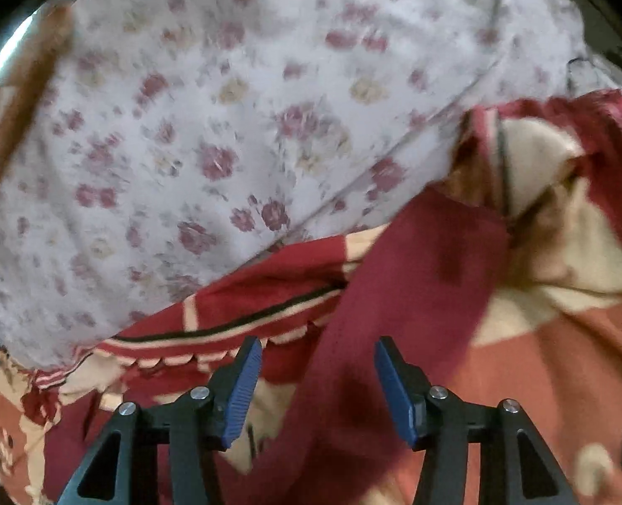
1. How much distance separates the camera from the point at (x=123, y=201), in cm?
Roughly 17.7 centimeters from the viewpoint.
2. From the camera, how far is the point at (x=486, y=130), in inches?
Close to 5.5 inches.
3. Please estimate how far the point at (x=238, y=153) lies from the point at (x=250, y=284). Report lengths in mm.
My estimate is 99 millimeters.
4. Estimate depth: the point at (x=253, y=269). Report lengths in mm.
The camera is 191 millimeters from the point at (x=253, y=269).
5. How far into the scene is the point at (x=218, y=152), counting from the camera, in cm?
Depth: 17.2 centimeters.
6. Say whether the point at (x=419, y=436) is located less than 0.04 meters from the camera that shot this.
no
